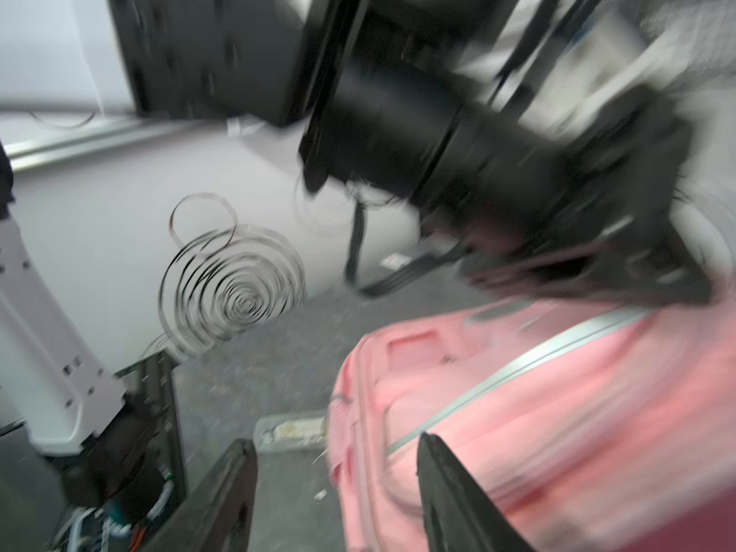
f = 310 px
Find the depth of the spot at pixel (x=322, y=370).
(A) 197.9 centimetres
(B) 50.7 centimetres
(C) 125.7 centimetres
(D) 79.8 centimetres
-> B
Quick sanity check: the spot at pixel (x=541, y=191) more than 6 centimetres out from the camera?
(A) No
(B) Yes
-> B
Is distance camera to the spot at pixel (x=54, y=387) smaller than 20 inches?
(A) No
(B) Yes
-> B
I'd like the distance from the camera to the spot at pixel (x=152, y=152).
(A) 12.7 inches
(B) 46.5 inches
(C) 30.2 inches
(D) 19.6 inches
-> D
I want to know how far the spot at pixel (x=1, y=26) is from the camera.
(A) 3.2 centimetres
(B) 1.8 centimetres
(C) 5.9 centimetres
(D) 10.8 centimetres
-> D
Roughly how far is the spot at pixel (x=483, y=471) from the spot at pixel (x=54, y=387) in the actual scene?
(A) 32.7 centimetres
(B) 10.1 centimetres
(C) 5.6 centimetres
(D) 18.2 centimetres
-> A
